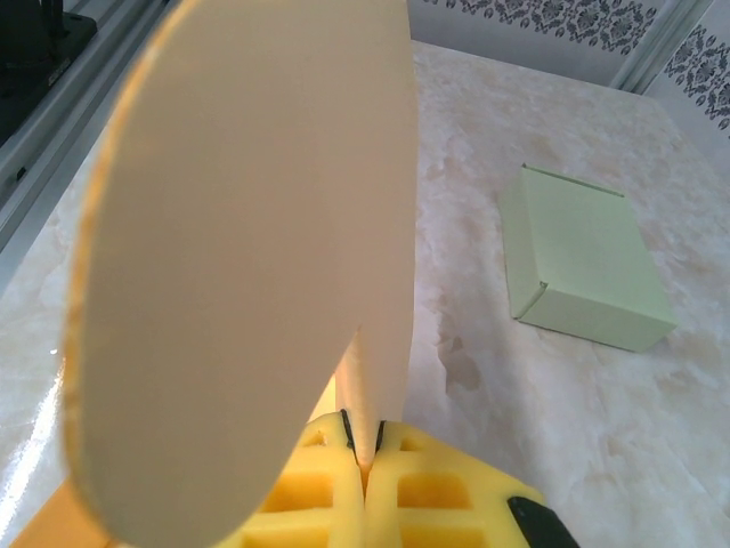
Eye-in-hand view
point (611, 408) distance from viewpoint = 30.4 cm
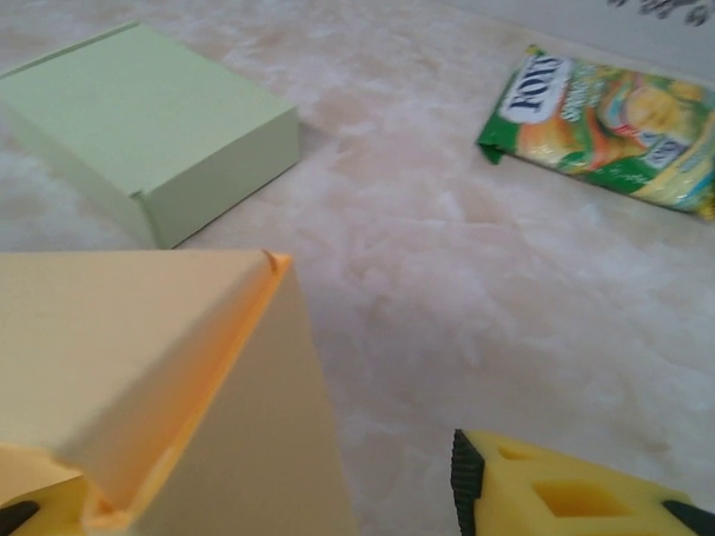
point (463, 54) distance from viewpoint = 39.0 cm
